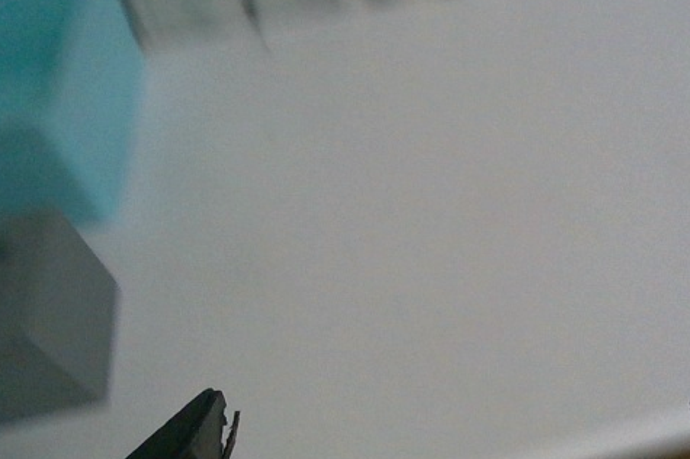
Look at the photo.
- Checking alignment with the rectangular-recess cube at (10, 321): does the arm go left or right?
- left
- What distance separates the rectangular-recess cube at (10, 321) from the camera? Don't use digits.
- twenty-eight centimetres
